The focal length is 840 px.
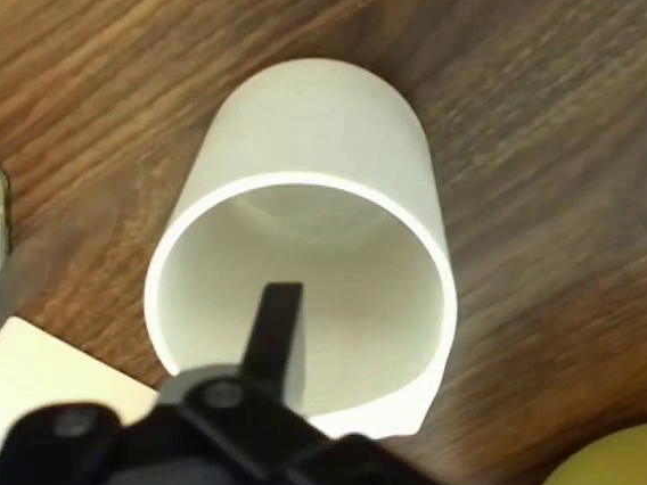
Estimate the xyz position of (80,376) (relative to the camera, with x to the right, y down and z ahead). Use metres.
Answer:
(-0.096, 0.053, 0.340)

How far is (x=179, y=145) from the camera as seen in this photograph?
0.302 metres

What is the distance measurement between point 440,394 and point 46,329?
164mm

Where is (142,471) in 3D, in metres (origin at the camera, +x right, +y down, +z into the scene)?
(-0.023, 0.030, 0.112)

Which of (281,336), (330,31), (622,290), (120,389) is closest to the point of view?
(281,336)

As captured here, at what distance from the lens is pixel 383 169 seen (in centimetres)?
22.0

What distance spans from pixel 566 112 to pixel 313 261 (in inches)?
4.07

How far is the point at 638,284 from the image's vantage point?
0.323 meters

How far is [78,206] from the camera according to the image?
1.037ft

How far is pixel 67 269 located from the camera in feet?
1.082

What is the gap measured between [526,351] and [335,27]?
154 millimetres

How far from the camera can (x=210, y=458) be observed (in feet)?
0.365

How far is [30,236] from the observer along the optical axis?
0.323m

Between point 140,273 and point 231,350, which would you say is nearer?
point 231,350

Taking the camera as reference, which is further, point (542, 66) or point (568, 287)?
point (568, 287)

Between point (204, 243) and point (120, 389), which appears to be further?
point (120, 389)

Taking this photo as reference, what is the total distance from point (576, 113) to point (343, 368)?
0.126m

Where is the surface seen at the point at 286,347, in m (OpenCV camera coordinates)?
(-0.006, 0.016, 0.132)

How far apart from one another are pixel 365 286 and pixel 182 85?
0.094m

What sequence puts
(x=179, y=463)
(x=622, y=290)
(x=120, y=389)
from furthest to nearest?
(x=120, y=389) → (x=622, y=290) → (x=179, y=463)

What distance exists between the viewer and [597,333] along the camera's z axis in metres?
0.335

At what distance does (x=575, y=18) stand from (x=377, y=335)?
0.126 metres

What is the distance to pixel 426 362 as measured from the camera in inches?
8.71
